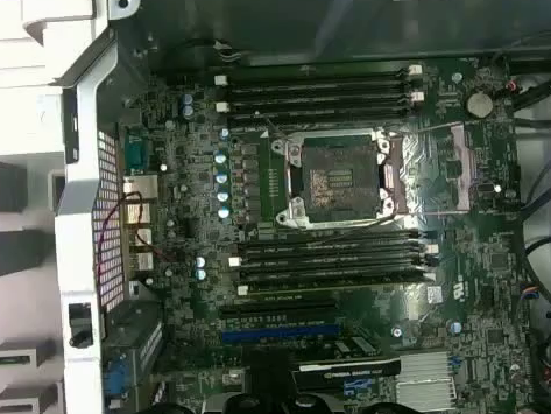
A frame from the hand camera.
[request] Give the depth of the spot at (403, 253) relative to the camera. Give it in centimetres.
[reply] Depth: 36.4 cm.
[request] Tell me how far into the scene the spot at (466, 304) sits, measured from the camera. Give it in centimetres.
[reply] 37.2 cm, roughly.
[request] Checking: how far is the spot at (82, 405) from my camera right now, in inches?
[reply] Looks like 7.8 in.
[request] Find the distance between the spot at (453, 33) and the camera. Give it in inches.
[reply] 12.7 in, roughly.
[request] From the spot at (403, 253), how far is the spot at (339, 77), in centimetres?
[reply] I get 14.5 cm.
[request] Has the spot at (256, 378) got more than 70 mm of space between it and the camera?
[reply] yes
